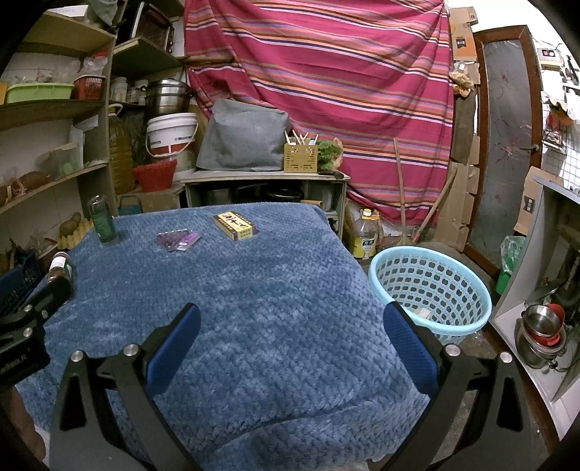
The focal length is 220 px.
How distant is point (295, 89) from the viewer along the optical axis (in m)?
1.095

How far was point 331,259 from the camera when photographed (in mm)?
405

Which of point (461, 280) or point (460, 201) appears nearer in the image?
point (461, 280)

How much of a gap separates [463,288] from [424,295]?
104 mm

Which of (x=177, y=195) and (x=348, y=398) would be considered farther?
(x=177, y=195)

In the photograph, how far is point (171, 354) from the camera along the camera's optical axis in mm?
70

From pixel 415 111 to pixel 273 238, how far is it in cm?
147.5

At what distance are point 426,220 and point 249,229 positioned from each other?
1.508 meters

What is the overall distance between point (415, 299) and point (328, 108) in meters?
1.161

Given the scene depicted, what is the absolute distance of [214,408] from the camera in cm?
15.3

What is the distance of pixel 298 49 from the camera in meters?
0.959

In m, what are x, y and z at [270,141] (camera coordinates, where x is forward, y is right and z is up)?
(0.950, -0.092, 0.440)

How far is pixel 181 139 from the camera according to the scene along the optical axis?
99.4 cm

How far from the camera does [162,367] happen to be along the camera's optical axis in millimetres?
62

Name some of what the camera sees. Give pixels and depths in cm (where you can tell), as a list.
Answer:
- light blue basket [431, 290]: 43.6 cm
- door [508, 126]
- white cabinet [536, 283]

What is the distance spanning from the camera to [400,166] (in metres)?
1.362

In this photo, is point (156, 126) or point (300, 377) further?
point (156, 126)

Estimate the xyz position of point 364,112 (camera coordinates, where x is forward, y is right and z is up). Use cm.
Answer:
(118.8, 46.4, 79.1)
